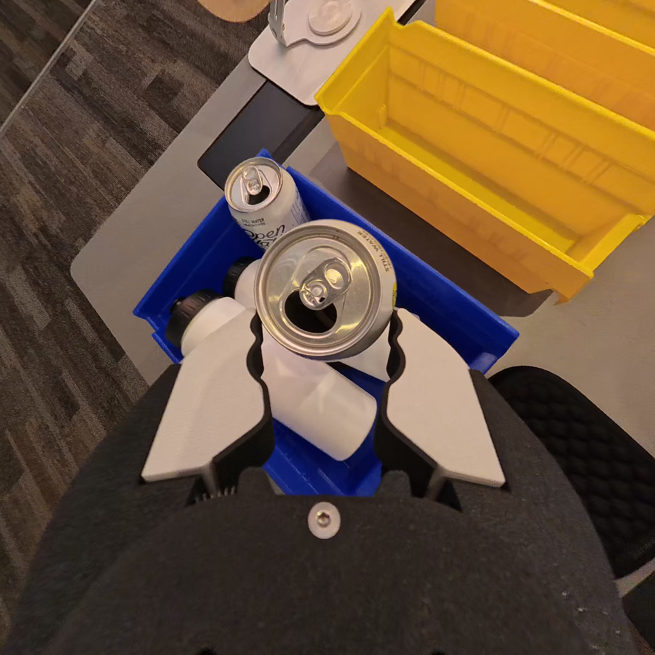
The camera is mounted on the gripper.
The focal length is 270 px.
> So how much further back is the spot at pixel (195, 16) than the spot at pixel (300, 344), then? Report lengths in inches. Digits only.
52.3
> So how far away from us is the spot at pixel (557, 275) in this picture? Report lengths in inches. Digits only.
8.7
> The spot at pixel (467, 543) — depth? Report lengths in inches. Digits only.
1.8
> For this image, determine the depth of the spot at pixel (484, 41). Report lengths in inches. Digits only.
10.9
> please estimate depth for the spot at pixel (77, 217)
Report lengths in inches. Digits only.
59.0
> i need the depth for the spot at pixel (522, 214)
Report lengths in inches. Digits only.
11.8
